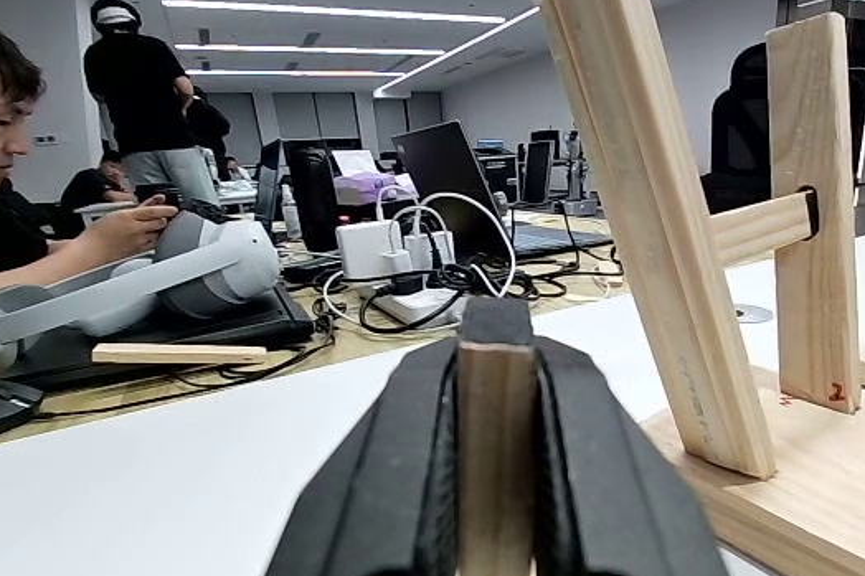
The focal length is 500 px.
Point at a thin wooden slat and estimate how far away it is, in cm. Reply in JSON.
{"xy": [811, 154], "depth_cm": 23.4}
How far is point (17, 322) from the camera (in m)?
0.436
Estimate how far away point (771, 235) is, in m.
0.219
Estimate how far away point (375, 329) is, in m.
0.491
